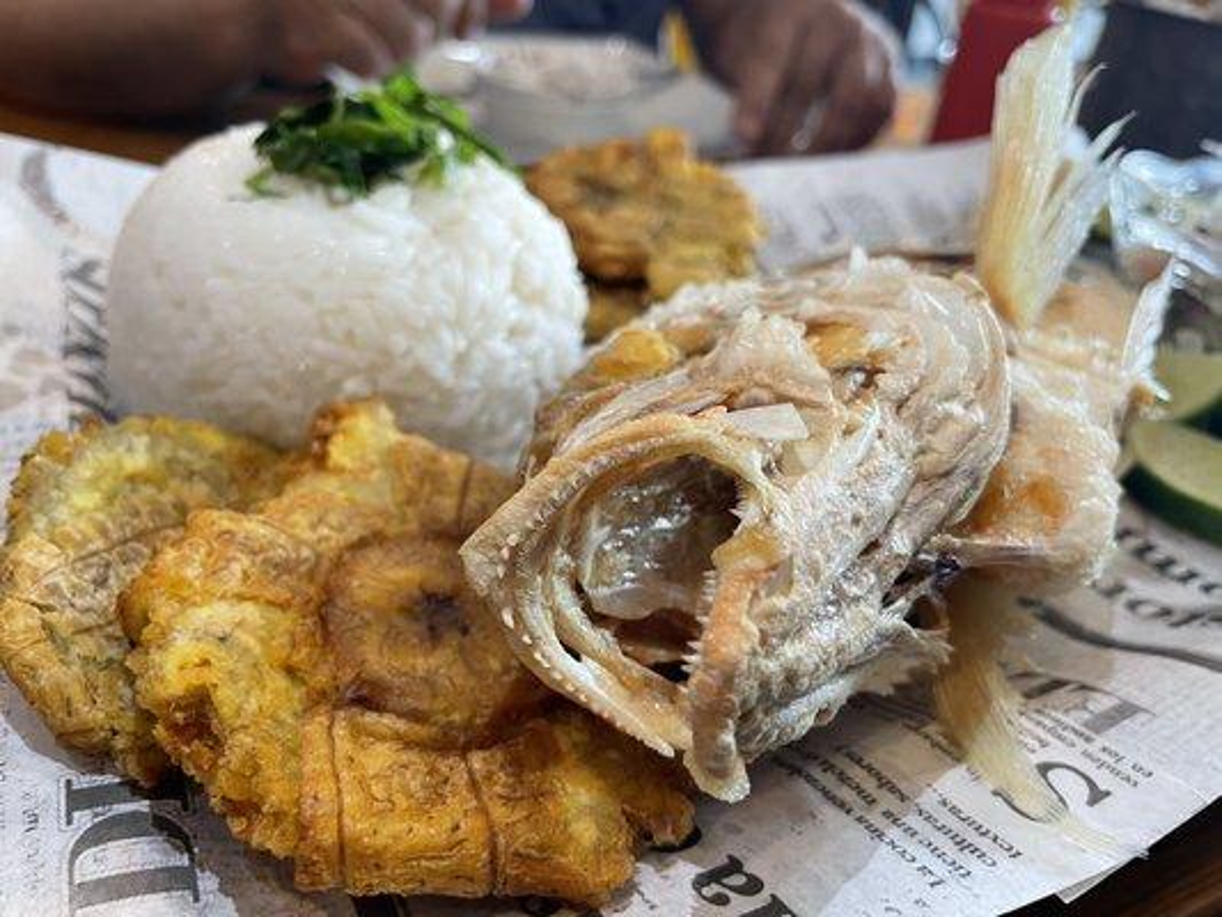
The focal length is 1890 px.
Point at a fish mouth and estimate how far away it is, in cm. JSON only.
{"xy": [633, 574], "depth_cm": 32.9}
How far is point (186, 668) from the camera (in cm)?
32.1
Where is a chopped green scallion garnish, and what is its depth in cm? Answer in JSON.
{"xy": [370, 138], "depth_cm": 43.1}
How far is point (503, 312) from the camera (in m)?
0.44
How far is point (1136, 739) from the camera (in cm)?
36.9
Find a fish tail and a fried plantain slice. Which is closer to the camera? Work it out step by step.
Fish tail: at (1039, 179), depth: about 39.5 cm
Fried plantain slice: at (381, 691), depth: about 33.1 cm
Comparison: 33.1 < 39.5
Closer to the camera: fried plantain slice
